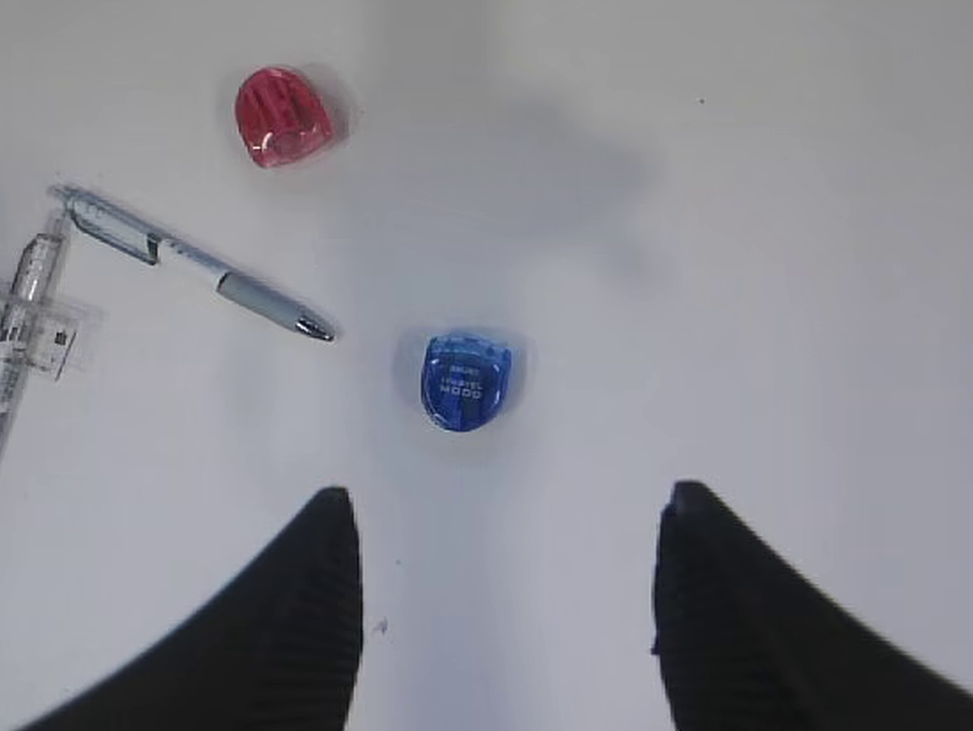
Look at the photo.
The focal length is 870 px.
### If a sheet were pulled sideways across the picture so it covered the pink sharpener @ [280, 114] before the blue sharpener @ [467, 381], which side would it come from, right or left?
left

### In a mirrored copy of this image, which would be further left, the pink sharpener @ [280, 114] or the blue sharpener @ [467, 381]?
the blue sharpener

